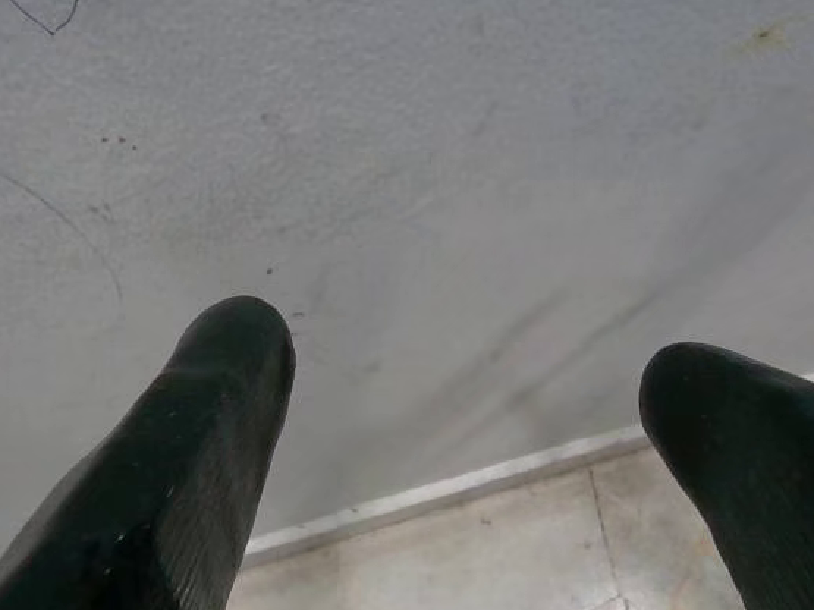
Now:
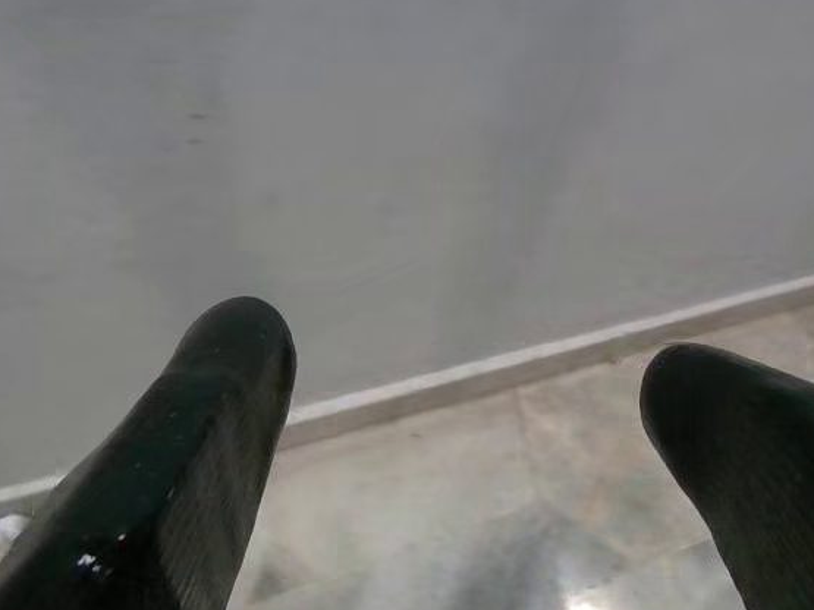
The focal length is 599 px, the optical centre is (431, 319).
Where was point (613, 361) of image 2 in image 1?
hidden
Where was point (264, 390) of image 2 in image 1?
on the gripper
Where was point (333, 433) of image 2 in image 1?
[398, 521]
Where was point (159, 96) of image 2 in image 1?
hidden
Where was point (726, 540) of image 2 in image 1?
on the gripper
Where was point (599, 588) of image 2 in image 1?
out of view
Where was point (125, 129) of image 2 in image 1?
hidden
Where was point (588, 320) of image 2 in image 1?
hidden
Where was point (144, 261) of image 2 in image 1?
hidden
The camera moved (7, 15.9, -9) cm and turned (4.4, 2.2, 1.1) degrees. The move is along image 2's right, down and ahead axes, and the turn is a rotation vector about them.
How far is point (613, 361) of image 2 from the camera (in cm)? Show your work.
Same point in image 1: hidden, so can't triangulate
Estimated depth ≈ 96.4 cm
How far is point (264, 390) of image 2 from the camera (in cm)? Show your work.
Same point in image 1: it moves with the camera, so can't triangulate
Estimated depth ≈ 8.5 cm
